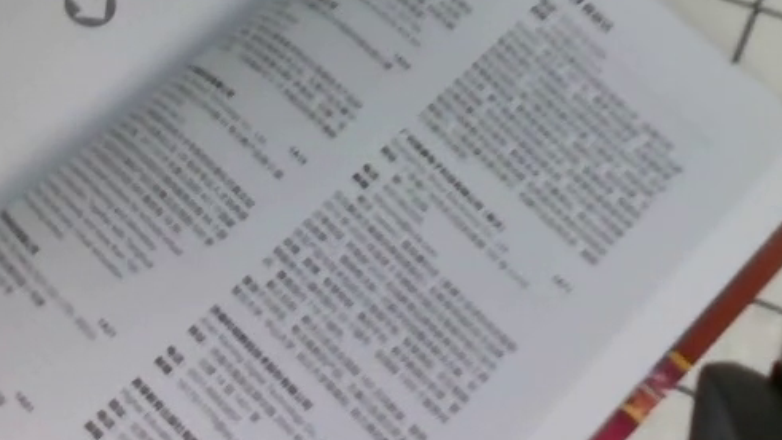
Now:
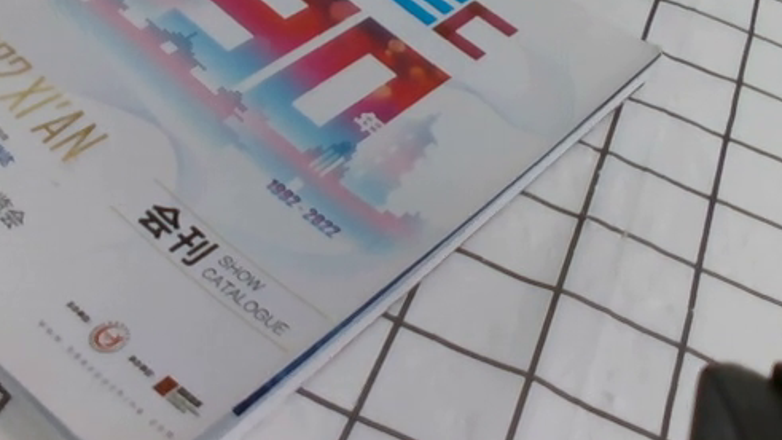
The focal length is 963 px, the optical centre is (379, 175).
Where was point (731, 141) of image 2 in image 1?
out of view
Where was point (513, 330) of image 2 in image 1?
out of view
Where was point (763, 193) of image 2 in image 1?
out of view
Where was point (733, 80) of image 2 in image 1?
out of view
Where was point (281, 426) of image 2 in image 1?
out of view
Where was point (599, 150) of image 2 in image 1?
out of view
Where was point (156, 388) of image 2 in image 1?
out of view
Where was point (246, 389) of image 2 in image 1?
out of view
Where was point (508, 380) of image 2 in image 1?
out of view
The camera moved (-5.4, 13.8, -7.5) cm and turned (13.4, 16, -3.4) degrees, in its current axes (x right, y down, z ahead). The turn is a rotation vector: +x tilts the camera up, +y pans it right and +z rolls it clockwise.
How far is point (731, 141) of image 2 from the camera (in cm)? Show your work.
Match in image 1: out of view, so can't triangulate
Depth by eye ≈ 42.1 cm
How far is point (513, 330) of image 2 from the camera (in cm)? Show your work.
Match in image 1: out of view, so can't triangulate
Depth by eye ≈ 33.5 cm
